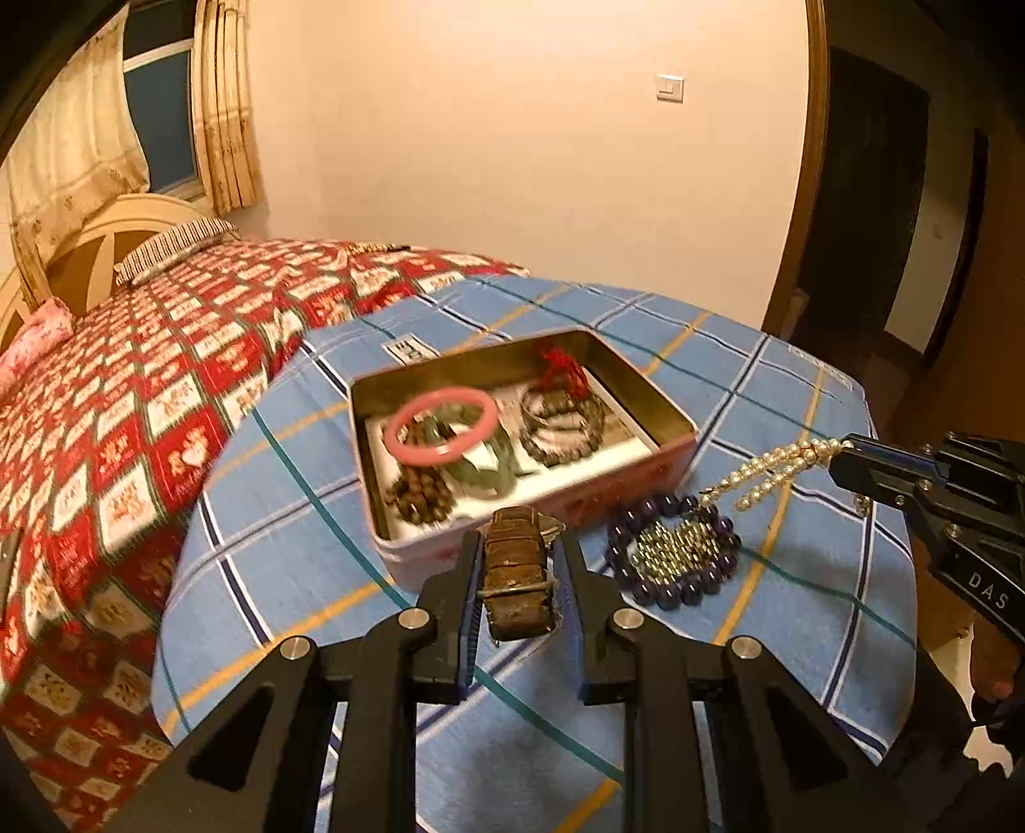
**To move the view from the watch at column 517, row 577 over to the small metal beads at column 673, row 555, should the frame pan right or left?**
right

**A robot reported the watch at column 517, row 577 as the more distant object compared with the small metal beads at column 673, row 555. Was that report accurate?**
no

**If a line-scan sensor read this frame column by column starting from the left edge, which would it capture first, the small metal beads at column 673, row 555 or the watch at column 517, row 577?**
the watch

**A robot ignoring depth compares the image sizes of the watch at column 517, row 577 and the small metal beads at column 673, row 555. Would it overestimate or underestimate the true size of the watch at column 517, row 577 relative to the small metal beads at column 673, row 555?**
overestimate

